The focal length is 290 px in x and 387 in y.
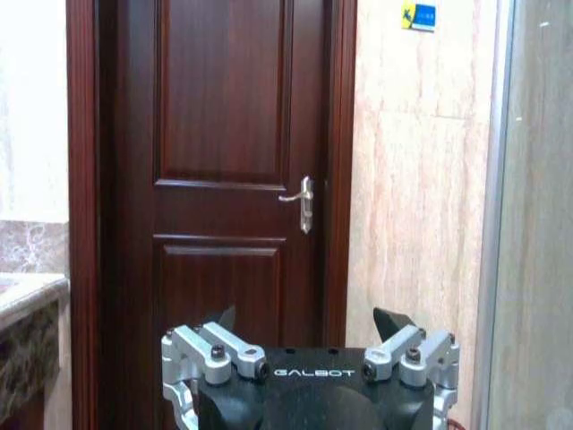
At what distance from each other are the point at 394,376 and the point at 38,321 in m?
0.942

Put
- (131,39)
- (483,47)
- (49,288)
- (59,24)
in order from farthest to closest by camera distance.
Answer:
1. (483,47)
2. (131,39)
3. (59,24)
4. (49,288)

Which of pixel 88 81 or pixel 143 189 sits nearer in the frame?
pixel 88 81

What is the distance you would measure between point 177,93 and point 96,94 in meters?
0.228

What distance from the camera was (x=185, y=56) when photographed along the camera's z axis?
3.145ft

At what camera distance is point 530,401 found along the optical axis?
3.319 feet

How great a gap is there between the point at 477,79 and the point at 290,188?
2.331 feet

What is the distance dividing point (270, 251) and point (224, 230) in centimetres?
16.8

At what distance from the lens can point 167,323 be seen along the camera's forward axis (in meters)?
0.981

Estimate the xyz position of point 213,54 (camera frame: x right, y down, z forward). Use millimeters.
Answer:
(-261, -406, 972)

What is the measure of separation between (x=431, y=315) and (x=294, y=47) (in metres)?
0.844

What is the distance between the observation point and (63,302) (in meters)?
0.822

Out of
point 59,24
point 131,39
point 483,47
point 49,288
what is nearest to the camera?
point 49,288

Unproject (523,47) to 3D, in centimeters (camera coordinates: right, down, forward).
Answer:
(78.0, -42.8, 98.5)

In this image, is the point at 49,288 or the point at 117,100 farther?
the point at 117,100

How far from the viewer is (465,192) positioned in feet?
3.340

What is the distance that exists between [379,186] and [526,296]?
601 mm

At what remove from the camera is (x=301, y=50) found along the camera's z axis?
39.86 inches

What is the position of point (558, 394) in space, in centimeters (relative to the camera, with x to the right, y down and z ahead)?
(86.1, 43.2, 94.6)

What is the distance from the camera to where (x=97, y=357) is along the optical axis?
859mm

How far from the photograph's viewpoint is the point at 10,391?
66.9 cm

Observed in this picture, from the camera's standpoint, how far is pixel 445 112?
99.9 cm
